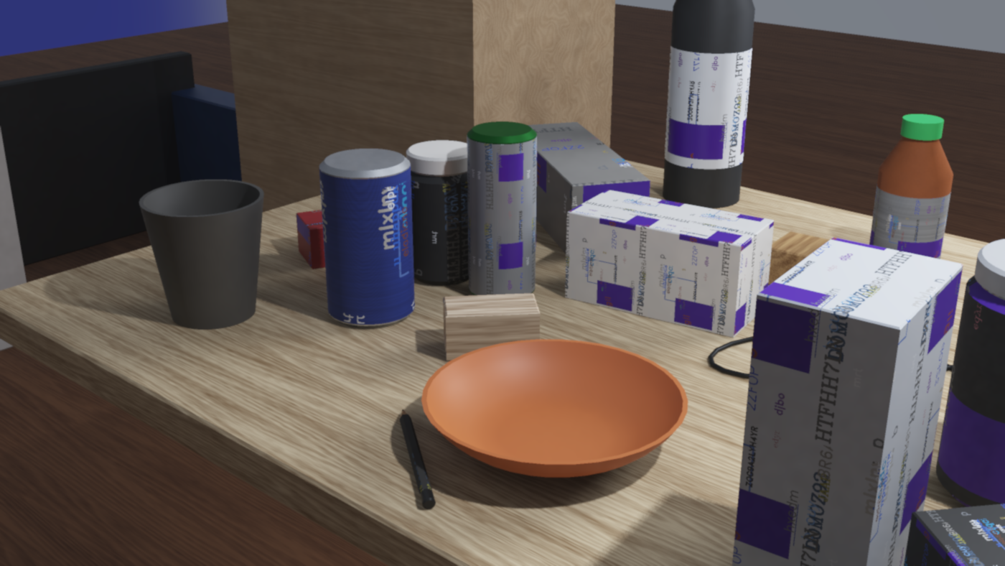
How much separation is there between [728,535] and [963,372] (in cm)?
15.4

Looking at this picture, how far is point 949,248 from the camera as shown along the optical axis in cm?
101.7

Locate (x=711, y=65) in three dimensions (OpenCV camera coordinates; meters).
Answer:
(0.193, -0.200, 1.065)

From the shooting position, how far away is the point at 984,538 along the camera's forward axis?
1.597 feet

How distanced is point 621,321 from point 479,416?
0.19m

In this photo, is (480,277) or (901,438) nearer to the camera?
(901,438)

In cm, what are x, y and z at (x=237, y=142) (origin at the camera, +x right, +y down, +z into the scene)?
(-61.6, -32.6, 267.9)

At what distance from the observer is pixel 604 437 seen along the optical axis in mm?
702

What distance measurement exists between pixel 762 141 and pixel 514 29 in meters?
2.07

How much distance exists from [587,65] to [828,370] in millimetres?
1446

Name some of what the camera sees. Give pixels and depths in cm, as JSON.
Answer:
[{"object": "jar", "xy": [439, 212], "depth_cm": 90.6}, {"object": "box", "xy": [843, 406], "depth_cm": 48.8}]

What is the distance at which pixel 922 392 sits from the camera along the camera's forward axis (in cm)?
51.9

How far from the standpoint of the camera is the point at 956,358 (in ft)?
2.06

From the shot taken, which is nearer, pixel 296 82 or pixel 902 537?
pixel 902 537

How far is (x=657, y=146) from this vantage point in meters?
3.58

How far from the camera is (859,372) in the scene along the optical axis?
0.48 metres

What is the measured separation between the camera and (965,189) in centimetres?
317.3

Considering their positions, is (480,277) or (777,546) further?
(480,277)
